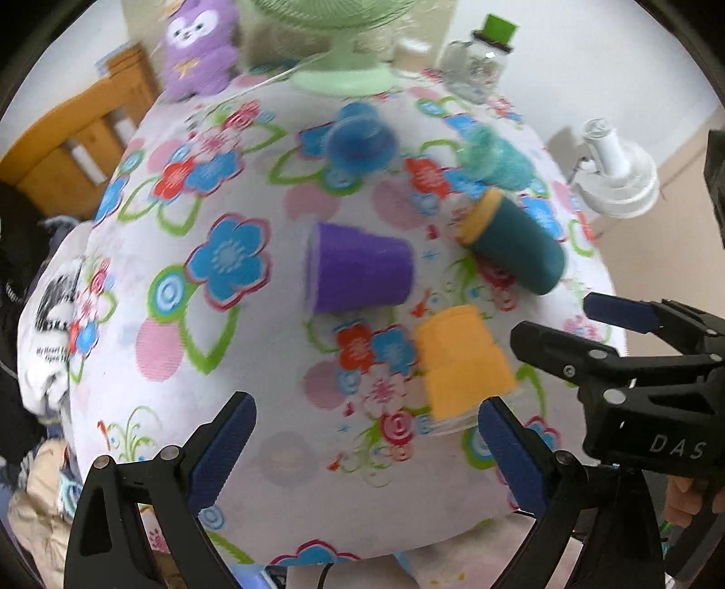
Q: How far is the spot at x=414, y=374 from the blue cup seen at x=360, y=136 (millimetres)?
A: Approximately 251 millimetres.
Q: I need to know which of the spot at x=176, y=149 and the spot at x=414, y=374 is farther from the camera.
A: It would be the spot at x=176, y=149.
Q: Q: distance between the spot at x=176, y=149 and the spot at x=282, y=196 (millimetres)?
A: I get 196 millimetres.
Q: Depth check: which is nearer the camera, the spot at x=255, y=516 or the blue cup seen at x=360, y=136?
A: It's the spot at x=255, y=516.
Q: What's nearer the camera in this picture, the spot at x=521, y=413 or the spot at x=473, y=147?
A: the spot at x=521, y=413
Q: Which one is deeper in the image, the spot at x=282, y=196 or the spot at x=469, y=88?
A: That would be the spot at x=469, y=88.
